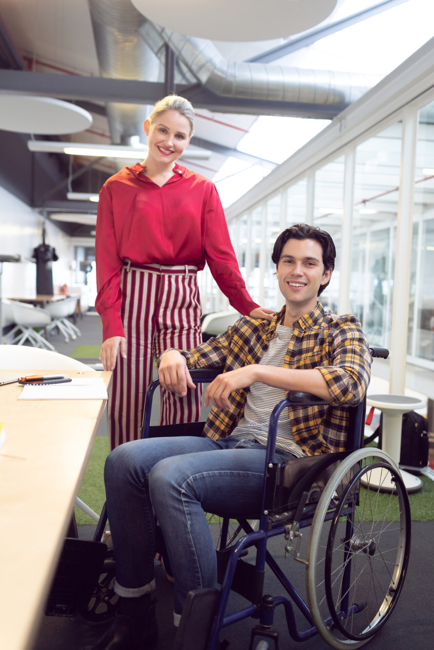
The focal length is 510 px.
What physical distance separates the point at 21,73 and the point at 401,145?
3.68 m

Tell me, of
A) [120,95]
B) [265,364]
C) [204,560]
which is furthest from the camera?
[120,95]

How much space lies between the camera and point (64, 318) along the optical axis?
38.2 feet

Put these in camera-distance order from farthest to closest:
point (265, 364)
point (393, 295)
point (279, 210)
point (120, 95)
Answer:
point (279, 210), point (120, 95), point (393, 295), point (265, 364)

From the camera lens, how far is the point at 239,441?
152 centimetres

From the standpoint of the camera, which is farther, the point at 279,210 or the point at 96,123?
the point at 96,123

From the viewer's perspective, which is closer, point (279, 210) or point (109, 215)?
point (109, 215)

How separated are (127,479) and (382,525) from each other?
1451mm

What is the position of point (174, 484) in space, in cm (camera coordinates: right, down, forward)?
(-10, 36, 116)

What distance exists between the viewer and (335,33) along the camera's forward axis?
16.1 feet

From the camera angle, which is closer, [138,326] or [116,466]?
[116,466]

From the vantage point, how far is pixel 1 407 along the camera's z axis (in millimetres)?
1160

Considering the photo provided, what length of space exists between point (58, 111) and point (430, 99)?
2.84m

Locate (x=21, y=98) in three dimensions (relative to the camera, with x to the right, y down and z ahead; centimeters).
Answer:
(-148, -172, 389)

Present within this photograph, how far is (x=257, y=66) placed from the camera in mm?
4836

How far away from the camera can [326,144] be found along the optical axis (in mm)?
5570

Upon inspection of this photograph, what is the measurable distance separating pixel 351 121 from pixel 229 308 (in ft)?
23.6

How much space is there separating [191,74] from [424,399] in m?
3.70

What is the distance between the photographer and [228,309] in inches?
468

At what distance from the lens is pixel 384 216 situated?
17.0 feet

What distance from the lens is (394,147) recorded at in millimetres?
4277

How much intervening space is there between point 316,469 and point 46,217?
15.2 meters

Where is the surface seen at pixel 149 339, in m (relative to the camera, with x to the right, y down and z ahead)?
(-0.24, 0.05, 1.82)
